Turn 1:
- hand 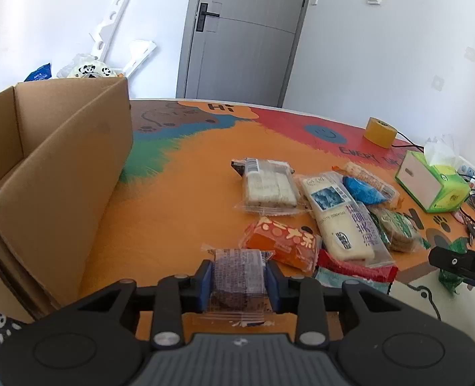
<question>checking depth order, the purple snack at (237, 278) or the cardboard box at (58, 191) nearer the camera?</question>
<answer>cardboard box</answer>
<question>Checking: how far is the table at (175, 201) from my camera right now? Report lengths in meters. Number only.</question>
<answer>0.226</answer>
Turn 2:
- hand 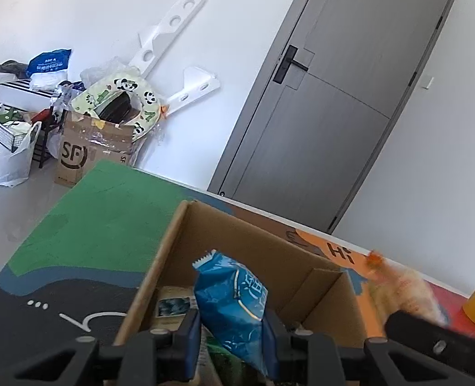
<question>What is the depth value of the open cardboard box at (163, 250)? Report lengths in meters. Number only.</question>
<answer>0.204</answer>
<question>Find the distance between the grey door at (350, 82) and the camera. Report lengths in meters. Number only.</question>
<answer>1.808</answer>
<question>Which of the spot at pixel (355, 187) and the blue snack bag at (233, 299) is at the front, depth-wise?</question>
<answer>blue snack bag at (233, 299)</answer>
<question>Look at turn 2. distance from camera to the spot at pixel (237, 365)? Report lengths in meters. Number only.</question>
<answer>0.218</answer>
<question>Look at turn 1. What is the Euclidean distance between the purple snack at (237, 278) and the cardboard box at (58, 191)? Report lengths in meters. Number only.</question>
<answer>0.108</answer>
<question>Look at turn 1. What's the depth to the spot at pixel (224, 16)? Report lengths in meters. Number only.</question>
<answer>1.452</answer>
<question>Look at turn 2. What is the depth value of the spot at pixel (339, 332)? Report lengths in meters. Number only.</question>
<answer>0.235</answer>
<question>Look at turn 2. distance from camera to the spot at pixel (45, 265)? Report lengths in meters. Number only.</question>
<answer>0.277</answer>
